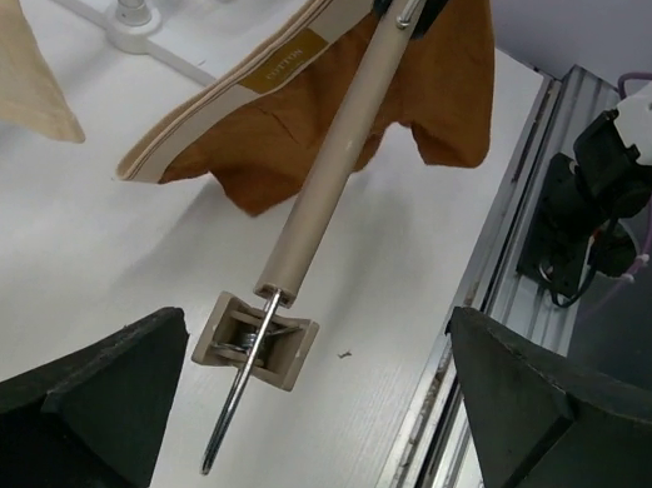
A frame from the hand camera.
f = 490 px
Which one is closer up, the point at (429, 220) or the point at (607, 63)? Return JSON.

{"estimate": "point at (429, 220)"}

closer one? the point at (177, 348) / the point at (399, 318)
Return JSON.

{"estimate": "point at (177, 348)"}

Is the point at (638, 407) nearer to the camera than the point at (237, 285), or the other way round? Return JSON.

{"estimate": "point at (638, 407)"}

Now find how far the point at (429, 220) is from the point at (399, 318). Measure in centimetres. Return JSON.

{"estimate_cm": 12.5}

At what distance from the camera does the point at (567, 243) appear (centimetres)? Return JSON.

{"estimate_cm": 55.2}

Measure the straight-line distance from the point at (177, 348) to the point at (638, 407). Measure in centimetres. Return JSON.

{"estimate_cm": 11.5}

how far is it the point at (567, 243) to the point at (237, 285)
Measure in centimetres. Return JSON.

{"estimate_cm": 37.5}

